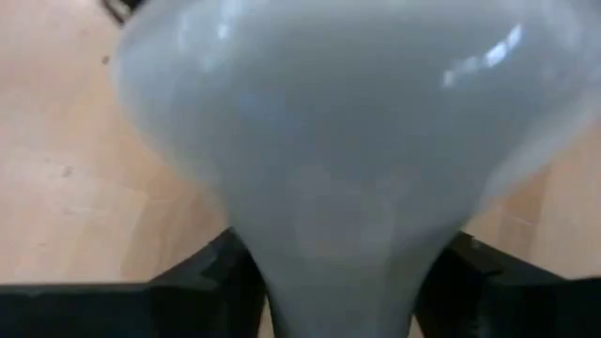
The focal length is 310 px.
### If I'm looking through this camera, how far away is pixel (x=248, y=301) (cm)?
8.0

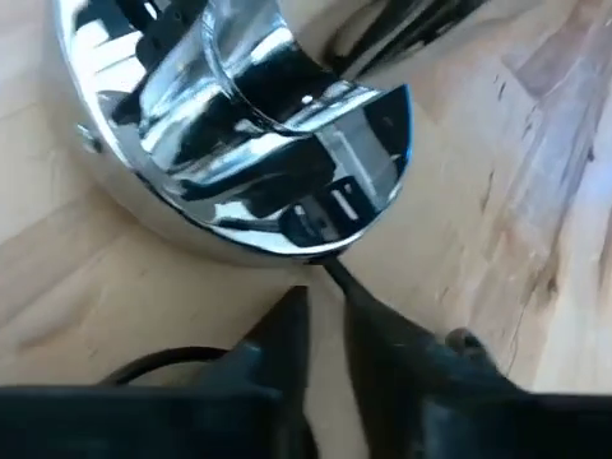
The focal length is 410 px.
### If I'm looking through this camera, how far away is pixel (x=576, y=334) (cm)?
18.2

